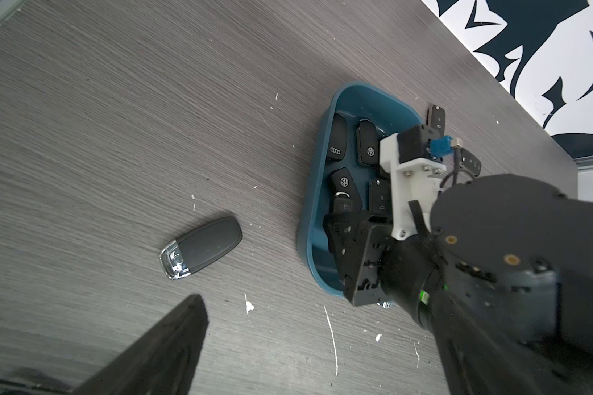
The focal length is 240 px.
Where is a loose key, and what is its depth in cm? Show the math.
Position in the image: (203, 248)
Opposite edges: (192, 229), (210, 263)
Size in the image = √((210 − 192)² + (263 − 229)²) = 38 px
Physical size ≈ 3.9 cm
Distance = focal length × physical size / size in the image = 240 × 3.9 / 38 = 24.6 cm
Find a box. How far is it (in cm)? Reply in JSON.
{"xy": [311, 195], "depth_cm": 27.7}
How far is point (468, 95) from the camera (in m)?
0.542
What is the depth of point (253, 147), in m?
0.308
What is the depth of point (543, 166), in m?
0.644
